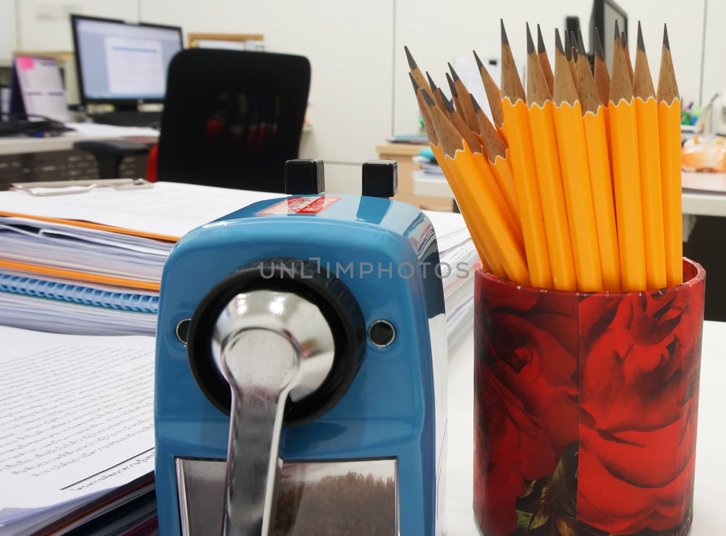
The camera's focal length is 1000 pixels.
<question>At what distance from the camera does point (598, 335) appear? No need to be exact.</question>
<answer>13 inches</answer>
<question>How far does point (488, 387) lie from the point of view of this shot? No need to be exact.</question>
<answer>14 inches</answer>
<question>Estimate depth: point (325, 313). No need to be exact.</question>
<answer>13 inches</answer>
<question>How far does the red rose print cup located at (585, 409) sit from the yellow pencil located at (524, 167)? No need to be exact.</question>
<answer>3 inches</answer>
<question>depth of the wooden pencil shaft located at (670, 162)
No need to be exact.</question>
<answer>14 inches</answer>
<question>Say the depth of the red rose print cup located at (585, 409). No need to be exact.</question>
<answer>14 inches</answer>
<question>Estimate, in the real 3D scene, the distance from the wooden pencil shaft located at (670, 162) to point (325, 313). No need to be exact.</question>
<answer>5 inches</answer>
